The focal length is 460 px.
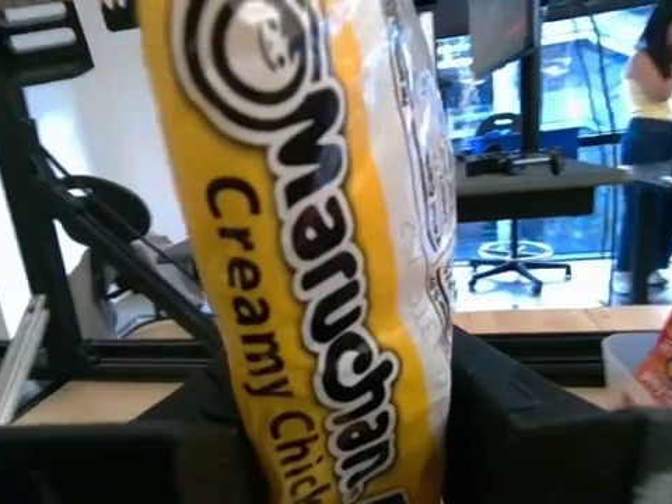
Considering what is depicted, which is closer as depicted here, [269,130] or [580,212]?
[269,130]

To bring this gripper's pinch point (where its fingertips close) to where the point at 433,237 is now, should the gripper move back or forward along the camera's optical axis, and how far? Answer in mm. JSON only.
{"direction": "back", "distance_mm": 43}

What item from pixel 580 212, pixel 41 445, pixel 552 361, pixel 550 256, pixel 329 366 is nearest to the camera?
pixel 41 445

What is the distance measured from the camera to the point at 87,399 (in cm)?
46.5

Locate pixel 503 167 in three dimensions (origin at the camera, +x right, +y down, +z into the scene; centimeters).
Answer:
(29.0, -14.8, 81.3)

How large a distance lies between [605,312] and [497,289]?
8.803ft

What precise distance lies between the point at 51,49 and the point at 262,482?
0.520 m

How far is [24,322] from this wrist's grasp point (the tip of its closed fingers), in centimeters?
49.9

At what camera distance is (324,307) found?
0.182ft

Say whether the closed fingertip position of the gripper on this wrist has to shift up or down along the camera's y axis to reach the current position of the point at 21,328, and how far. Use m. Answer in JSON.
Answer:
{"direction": "down", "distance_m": 0.064}

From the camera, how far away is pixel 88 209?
472 millimetres

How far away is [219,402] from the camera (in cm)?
6.3

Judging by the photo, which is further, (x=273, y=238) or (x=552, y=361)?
(x=552, y=361)

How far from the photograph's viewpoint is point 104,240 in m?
0.460

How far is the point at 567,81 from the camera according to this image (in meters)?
2.862

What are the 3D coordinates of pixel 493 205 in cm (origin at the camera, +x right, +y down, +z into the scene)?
(24.5, -7.3, 72.9)

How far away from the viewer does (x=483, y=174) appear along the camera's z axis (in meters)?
0.820

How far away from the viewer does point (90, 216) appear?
18.32 inches

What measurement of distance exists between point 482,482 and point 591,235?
11.742ft

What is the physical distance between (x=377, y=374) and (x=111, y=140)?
3.151 meters

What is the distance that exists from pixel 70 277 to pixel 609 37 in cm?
318.0

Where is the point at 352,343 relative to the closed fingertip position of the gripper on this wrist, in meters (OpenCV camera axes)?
(-0.001, -0.007, -0.051)

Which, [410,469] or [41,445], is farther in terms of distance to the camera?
[410,469]

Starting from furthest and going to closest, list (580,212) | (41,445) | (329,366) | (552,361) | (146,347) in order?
(580,212) → (146,347) → (552,361) → (329,366) → (41,445)

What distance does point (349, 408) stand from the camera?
61 mm

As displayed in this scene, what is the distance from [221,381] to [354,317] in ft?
0.084

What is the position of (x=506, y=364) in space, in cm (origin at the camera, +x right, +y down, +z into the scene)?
(2.8, 1.9, 7.8)
